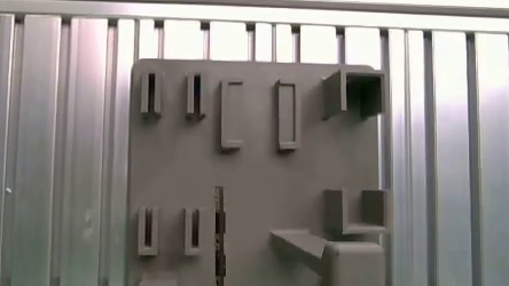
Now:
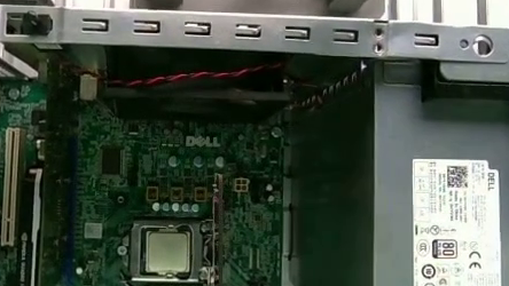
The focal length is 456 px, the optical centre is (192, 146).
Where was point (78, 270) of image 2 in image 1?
out of view
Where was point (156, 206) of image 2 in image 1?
out of view
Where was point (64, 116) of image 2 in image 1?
out of view
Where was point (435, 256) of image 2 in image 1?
out of view
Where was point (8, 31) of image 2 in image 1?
out of view
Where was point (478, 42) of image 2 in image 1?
out of view
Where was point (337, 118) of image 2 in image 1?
out of view
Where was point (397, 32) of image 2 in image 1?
out of view
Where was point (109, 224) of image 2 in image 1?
out of view
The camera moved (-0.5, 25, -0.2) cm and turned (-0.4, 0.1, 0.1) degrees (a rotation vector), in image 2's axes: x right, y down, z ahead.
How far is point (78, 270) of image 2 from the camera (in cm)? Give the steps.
Same point in image 1: out of view, so can't triangulate
Estimated depth ≈ 33.0 cm
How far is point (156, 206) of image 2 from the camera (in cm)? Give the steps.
Same point in image 1: out of view, so can't triangulate
Estimated depth ≈ 34.0 cm
